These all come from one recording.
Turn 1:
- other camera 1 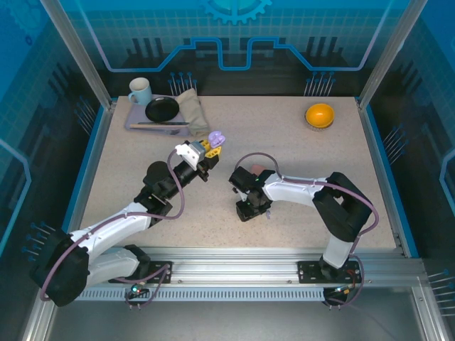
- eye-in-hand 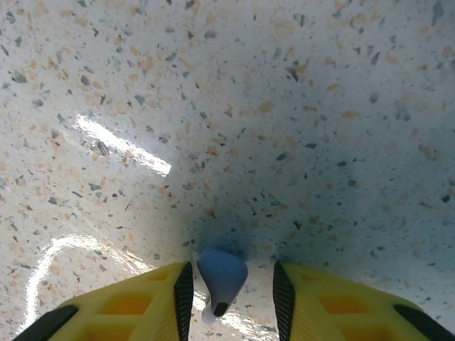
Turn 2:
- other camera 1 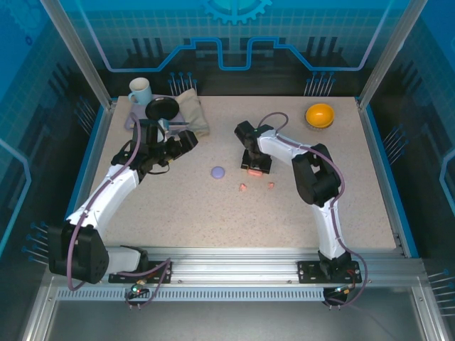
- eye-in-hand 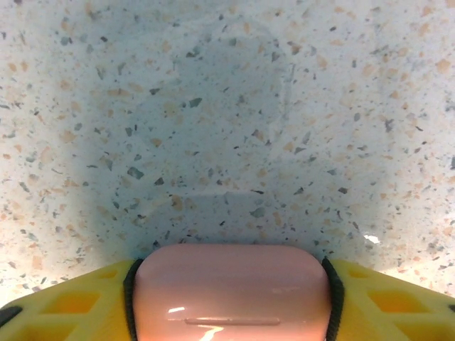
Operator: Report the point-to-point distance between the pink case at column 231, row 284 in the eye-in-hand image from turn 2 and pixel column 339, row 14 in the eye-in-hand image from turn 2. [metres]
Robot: 0.075
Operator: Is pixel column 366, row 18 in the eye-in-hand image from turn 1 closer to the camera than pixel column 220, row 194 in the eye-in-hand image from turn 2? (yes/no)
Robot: yes
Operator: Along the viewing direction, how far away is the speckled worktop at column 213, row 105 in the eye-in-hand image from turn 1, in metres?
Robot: 0.075
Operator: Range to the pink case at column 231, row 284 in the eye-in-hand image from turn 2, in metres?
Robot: 0.071
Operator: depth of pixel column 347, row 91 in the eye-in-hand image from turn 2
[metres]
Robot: 0.078
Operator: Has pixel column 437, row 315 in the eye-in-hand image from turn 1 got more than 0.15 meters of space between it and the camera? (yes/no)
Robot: no
